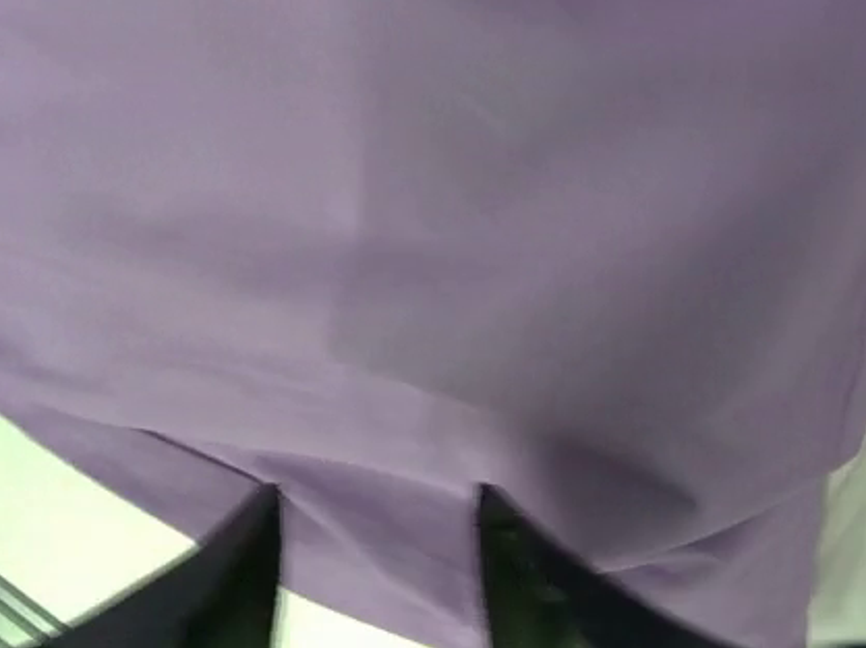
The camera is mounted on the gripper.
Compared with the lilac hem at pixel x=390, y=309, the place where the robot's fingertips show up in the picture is lower.
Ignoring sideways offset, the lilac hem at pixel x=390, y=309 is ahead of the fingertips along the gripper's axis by 5.4 centimeters.
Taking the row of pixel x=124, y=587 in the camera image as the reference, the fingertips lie above it.
